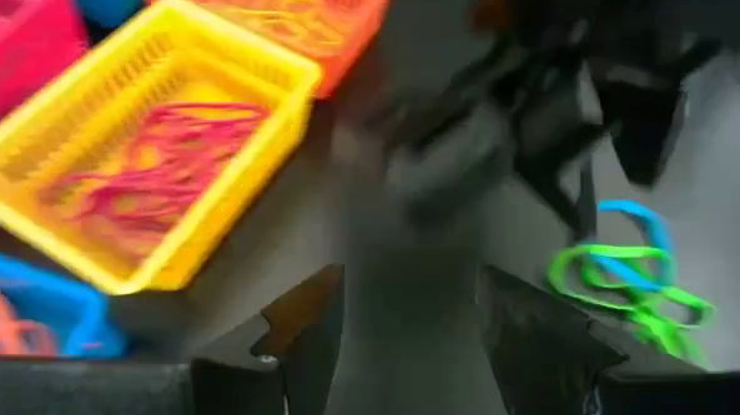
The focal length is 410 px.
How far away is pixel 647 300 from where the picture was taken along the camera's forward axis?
0.24 meters

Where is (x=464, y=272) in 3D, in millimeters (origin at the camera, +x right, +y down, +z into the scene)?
(56, 39, 241)

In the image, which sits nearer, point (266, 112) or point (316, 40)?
point (266, 112)

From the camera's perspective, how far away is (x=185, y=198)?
240 millimetres

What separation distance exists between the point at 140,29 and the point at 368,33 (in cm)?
14.7

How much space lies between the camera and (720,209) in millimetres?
279

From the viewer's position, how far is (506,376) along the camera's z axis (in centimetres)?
7.8

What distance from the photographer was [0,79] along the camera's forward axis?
231mm

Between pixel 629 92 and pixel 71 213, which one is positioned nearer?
pixel 629 92

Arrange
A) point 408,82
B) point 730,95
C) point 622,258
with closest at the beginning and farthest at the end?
point 622,258, point 408,82, point 730,95

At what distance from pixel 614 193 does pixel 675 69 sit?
152mm

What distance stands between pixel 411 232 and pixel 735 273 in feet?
0.69

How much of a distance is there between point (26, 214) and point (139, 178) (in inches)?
2.47

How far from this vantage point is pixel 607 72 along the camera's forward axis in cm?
16.1

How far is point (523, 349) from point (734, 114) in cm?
37.6

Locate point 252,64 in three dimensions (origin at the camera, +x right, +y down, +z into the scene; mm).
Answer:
(-72, -88, 246)

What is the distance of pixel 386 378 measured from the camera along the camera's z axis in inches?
8.25

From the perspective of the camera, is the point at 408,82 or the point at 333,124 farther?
the point at 408,82

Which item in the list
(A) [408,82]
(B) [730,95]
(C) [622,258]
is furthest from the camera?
(B) [730,95]

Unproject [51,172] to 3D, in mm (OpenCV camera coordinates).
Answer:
(-176, -19, 219)

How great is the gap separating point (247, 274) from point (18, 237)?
13.4cm

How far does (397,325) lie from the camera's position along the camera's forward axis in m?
0.22

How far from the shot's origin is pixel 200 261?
0.22m
